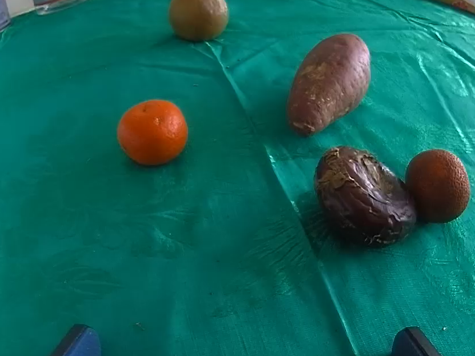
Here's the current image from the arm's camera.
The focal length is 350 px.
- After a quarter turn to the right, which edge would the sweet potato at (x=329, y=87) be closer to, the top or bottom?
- Bottom.
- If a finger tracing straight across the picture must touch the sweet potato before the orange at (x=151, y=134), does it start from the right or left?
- Right.
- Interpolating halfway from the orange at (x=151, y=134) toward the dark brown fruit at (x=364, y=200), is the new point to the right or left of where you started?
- Right.
